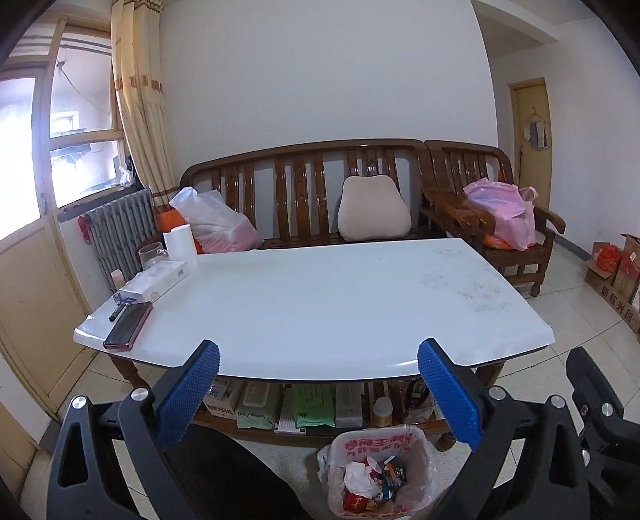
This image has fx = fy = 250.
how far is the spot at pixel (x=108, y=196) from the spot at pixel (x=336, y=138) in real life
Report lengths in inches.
58.2 inches
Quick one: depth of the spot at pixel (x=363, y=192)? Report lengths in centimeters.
138.3 centimeters
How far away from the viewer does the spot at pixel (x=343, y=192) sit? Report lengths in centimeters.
141.7 centimeters
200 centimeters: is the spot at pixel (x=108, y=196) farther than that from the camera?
no
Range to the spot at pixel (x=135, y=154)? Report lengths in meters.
1.120 meters
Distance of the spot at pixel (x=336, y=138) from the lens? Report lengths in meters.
1.479 meters
